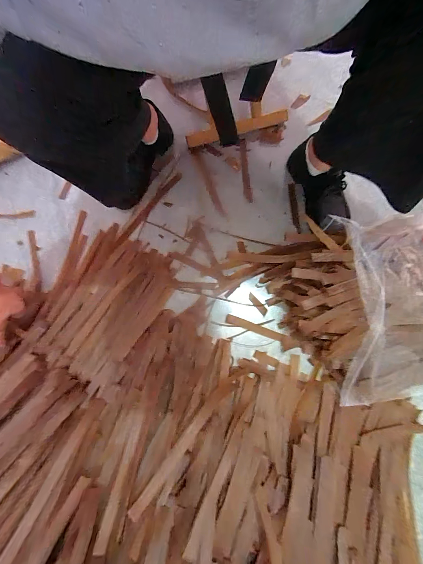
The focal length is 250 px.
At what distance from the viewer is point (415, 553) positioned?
1.359ft

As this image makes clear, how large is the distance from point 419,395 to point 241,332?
38.9cm

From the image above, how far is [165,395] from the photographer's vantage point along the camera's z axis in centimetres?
48.5

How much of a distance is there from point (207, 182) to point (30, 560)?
72.6cm

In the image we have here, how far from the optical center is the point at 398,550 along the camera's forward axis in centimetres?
41.3

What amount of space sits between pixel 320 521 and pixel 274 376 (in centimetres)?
23.5

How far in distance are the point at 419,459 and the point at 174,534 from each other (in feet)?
1.596

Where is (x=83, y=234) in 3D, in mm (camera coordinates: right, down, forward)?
(-314, -116, 609)

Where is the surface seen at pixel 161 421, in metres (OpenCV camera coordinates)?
(-0.092, 0.259, 0.462)

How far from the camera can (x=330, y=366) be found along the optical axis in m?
0.516

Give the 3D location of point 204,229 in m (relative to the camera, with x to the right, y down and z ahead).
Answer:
(-0.016, -0.129, 0.609)

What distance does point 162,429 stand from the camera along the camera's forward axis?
45.6cm

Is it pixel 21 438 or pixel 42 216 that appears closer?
pixel 21 438

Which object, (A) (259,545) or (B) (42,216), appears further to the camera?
(B) (42,216)

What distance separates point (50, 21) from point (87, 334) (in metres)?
0.482

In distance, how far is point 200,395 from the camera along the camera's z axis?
0.496m

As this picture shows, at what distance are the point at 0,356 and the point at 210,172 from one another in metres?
0.601

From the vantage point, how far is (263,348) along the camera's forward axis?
1.787 ft

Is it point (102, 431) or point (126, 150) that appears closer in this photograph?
point (102, 431)

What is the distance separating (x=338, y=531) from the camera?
1.362 ft

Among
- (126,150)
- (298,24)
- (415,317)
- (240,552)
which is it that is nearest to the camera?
(298,24)

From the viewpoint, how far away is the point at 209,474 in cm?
43.0

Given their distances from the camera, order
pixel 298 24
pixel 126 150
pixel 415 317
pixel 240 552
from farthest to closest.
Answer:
pixel 126 150, pixel 415 317, pixel 240 552, pixel 298 24
